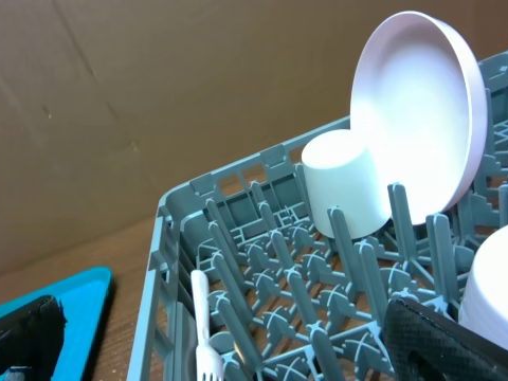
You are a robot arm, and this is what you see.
Need to align with the large white dish at (418, 91): what's my horizontal and vertical correction?
A: right: 0.170 m, up: 0.024 m
B: right: 0.170 m, down: 0.024 m
C: left: 0.170 m, up: 0.024 m
D: left: 0.170 m, down: 0.024 m
A
In image terms, is the small cup at (345, 183) left of the end effector?
A: No
B: Yes
A
From this vantage point, how far off is the small cup at (345, 183)?
A: 0.575 m
B: 0.294 m
B
Does the TCP fall short of the large white dish at (418, 91) after 0.35 m along its heading?
A: No
B: Yes
A
